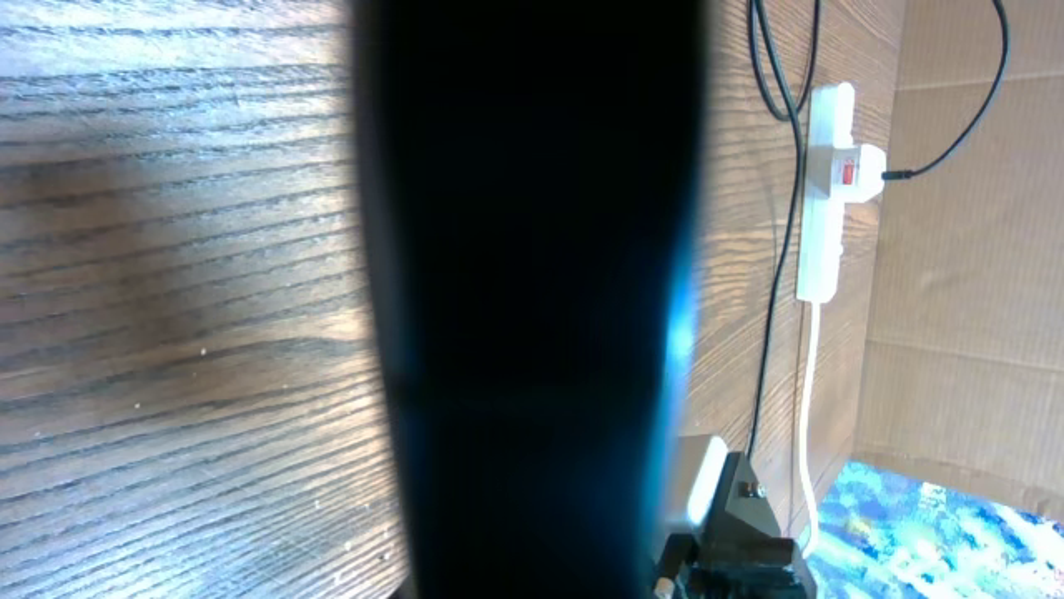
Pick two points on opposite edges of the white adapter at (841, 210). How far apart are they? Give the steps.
True size ~ 19.3 cm
Opposite edges: (836, 286), (851, 85)
Size in pixels = sqrt((851 - 836)**2 + (286 - 85)**2) = 202 px
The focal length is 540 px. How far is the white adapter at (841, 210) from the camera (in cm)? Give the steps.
Distance = focal length * true size / size in pixels = 540 * 19.3 / 202 = 51.6 cm
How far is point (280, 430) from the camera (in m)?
0.17
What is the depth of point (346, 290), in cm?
17.7
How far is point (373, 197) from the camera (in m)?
0.18
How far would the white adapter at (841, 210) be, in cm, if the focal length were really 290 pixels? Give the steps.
Distance = focal length * true size / size in pixels = 290 * 19.3 / 202 = 27.7 cm
